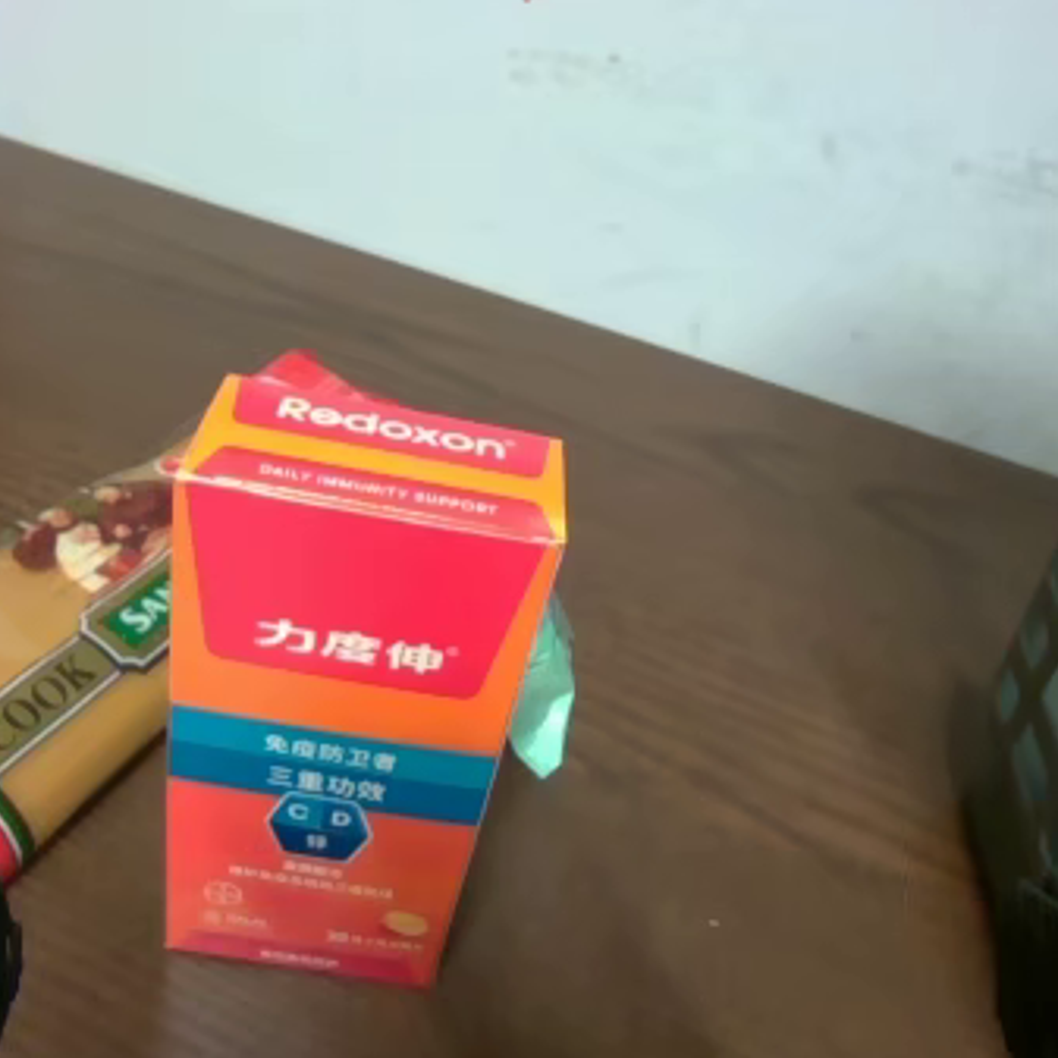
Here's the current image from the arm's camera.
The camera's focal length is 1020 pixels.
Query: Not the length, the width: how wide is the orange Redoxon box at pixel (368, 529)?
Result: 65 millimetres
